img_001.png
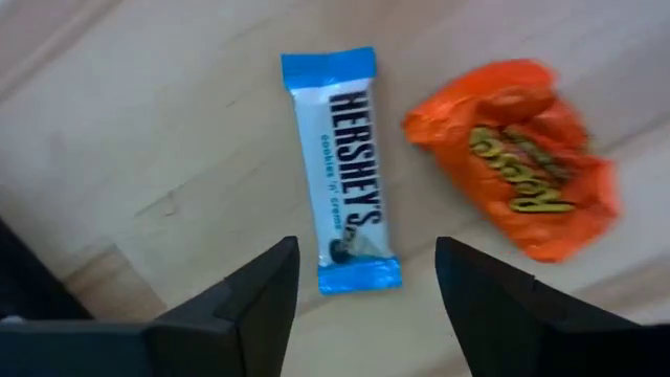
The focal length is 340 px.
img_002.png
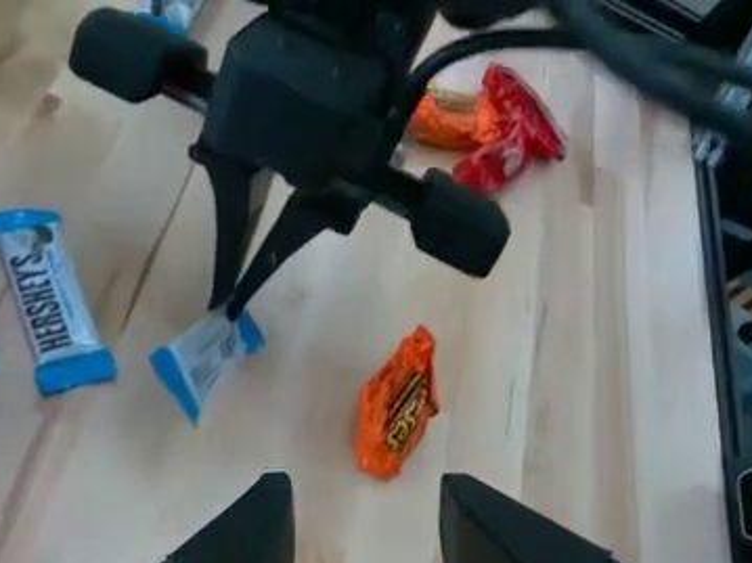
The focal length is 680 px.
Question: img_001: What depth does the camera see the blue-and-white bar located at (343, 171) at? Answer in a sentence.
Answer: Looking through the camera, the blue-and-white bar located at (343, 171) is about 12.8 centimetres away.

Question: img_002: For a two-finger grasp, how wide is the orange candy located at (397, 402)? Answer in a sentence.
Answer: To grasp the orange candy located at (397, 402), the gripper must open about 3.7 centimetres.

